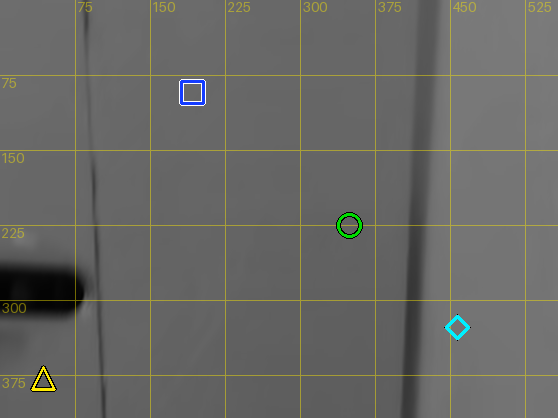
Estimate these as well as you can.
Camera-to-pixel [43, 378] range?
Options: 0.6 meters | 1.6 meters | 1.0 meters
1.6 meters
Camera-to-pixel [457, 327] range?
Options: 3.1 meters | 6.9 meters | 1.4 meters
1.4 meters
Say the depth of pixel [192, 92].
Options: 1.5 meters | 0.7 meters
1.5 meters
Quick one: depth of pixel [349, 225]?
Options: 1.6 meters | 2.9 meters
1.6 meters
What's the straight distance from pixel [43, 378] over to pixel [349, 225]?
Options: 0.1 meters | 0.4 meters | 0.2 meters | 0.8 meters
0.4 meters
